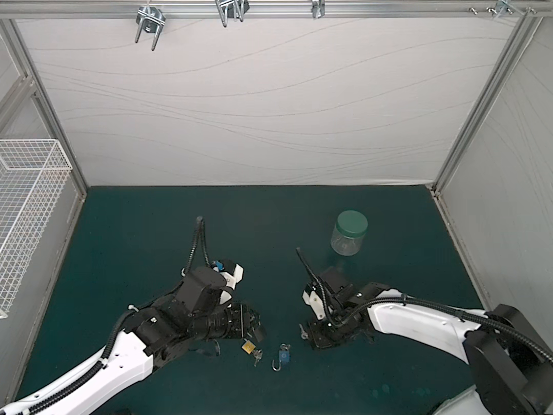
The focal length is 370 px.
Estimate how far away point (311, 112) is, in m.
1.022
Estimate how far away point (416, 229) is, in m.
1.142
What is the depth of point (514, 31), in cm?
89.2
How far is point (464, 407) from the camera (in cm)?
56.1
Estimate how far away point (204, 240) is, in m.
0.700
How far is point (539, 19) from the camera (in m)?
0.850
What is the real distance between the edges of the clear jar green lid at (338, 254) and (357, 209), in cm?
14.7
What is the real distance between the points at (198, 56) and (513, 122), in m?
0.802
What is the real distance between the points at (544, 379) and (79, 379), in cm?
57.6
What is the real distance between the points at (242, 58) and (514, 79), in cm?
68.6
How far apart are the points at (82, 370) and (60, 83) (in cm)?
80.0
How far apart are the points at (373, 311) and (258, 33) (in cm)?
67.2
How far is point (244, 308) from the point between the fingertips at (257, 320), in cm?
10.6
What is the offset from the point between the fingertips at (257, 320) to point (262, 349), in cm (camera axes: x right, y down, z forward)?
1.5, 10.0, 12.1
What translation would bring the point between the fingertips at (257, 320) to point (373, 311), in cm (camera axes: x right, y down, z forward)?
19.1, -5.2, -14.1
